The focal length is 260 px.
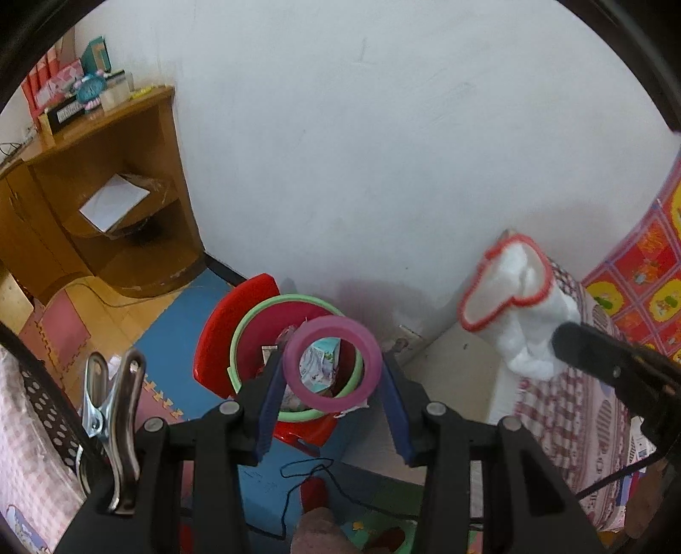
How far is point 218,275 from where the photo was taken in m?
1.081

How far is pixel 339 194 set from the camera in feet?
1.576

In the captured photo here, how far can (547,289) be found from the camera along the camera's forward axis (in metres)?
0.067

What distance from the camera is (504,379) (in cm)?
19.9

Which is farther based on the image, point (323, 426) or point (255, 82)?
point (323, 426)

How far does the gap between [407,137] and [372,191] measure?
0.127m

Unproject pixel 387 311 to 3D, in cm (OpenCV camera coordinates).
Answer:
(14.8, 5.3, 67.4)

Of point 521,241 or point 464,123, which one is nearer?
point 521,241

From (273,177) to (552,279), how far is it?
1.834 ft

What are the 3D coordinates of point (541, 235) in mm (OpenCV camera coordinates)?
(339, -90, 313)

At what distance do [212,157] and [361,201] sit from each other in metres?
0.420

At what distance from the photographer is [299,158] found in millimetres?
458

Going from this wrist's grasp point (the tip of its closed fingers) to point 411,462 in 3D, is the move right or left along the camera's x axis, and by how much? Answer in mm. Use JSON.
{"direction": "right", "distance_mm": 25}

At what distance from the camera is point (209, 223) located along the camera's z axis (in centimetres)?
81.5

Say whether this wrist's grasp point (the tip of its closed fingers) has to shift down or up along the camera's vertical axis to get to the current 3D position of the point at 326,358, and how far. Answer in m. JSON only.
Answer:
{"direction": "down", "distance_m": 0.099}

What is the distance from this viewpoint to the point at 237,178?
1.907ft

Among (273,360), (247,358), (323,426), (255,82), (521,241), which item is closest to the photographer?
(521,241)

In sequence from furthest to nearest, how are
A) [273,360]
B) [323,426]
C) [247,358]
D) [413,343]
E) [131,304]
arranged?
1. [131,304]
2. [413,343]
3. [323,426]
4. [247,358]
5. [273,360]

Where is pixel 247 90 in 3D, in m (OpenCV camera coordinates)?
(-0.162, -0.391, 0.377)

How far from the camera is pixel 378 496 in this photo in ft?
2.343

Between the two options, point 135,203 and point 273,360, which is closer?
point 273,360

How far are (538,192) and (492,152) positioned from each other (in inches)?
3.62

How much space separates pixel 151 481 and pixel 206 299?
108.2cm

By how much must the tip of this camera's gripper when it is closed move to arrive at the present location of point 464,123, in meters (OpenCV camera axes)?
(0.184, -0.266, 0.139)

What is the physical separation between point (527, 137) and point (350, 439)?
0.961 metres

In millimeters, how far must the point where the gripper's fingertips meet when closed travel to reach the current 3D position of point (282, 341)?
475

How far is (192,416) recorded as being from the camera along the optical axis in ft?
2.519
